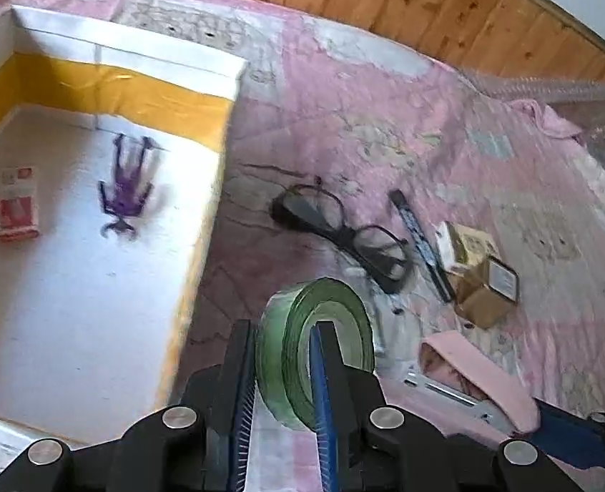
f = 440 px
Q1. depth from camera for the point at [533, 31]
(in metres)
A1. The camera is 0.667 meters from the point at [533, 31].

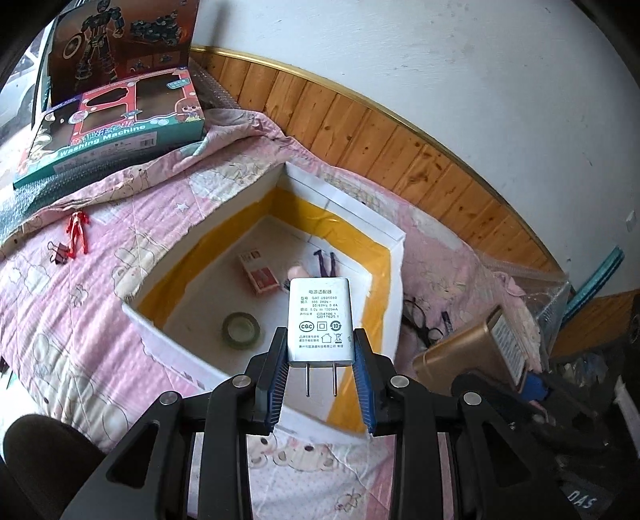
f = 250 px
Q2. depth from camera for the point at [146, 369]
(in metres)
A2. The camera is 0.213 meters from the point at [146, 369].

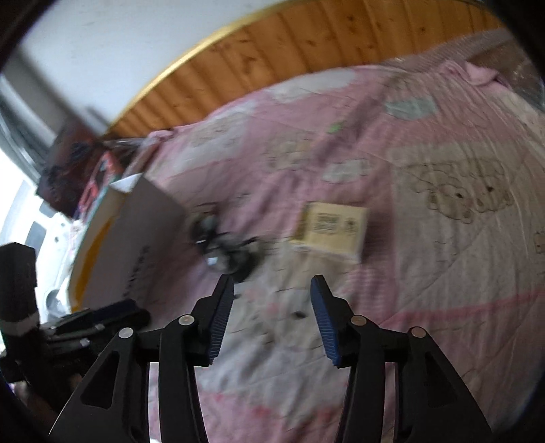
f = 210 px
Q3. depth from camera for the point at [122, 251]
(in metres)
A3. The camera is 0.276 meters from the point at [122, 251].

